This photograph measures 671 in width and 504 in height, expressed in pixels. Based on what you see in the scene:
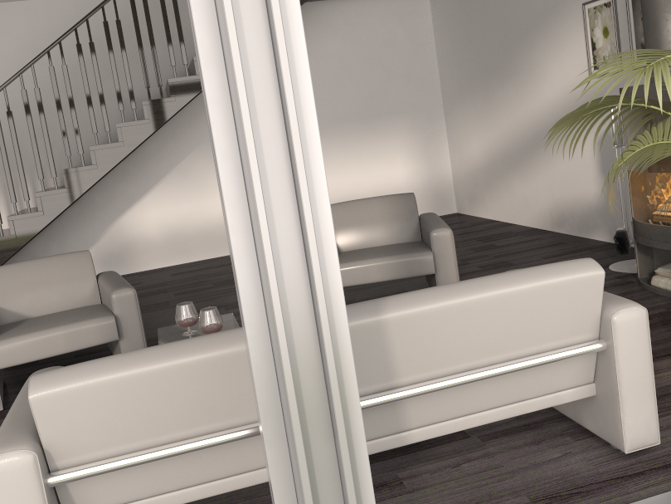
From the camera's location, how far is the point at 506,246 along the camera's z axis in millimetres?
6490

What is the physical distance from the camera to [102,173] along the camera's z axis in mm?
6994

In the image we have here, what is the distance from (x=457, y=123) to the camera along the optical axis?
27.8 ft

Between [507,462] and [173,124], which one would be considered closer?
[507,462]

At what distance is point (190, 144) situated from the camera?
8.12 m

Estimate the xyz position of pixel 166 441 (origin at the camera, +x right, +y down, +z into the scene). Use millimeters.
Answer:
(-498, 556, 2199)

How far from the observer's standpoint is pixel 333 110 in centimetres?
846

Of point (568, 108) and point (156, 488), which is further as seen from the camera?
point (568, 108)

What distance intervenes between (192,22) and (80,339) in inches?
112

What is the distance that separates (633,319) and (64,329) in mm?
2939

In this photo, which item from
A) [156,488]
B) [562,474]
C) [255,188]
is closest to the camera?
[255,188]

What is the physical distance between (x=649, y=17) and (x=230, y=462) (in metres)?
3.36

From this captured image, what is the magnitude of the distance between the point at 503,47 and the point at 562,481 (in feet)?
17.8

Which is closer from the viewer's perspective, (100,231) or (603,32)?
(603,32)

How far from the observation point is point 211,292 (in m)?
6.43

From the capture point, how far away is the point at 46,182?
781 cm

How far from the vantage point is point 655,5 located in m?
4.01

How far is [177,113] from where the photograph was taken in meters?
8.04

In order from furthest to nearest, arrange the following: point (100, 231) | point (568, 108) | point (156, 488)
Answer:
point (100, 231) > point (568, 108) > point (156, 488)

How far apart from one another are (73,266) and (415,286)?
2.41 metres

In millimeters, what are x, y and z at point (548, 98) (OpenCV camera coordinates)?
(1897, -1365, 6461)

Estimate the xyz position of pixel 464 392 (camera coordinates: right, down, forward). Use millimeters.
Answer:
(428, 463, 2449)

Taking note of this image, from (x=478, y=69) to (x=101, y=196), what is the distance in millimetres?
4266
